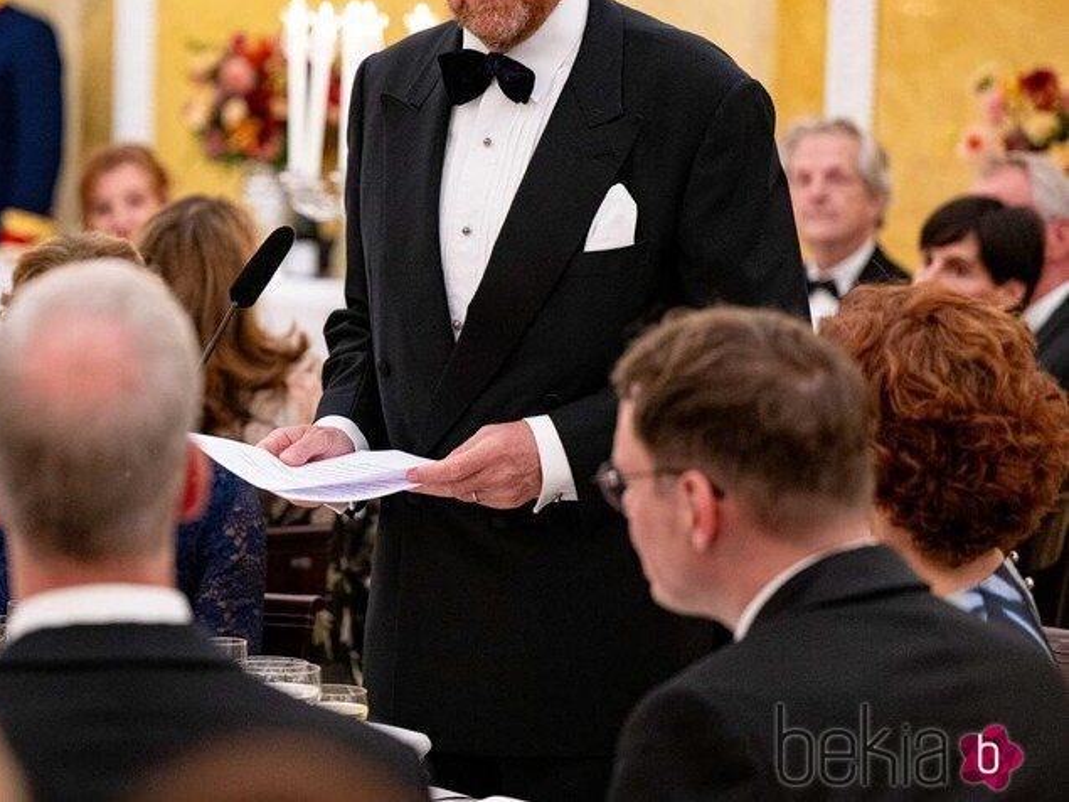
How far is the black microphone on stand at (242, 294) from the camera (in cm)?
527.6
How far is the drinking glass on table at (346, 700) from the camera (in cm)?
519.6
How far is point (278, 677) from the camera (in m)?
5.079
